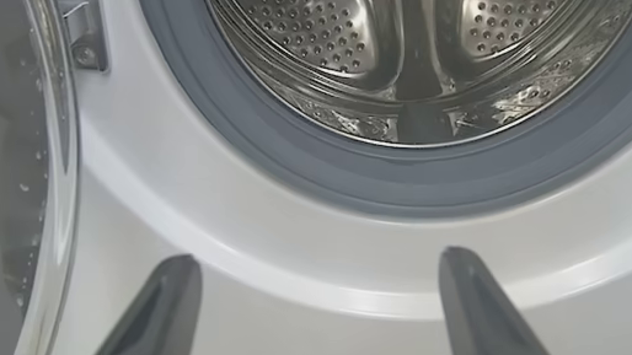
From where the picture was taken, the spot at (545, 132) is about 0.39 meters away.
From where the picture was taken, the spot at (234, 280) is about 0.42 meters away.
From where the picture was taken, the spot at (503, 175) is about 0.39 meters away.
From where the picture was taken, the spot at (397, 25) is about 0.66 meters away.
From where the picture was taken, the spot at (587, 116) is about 0.37 meters away.
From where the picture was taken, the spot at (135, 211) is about 0.39 meters away.
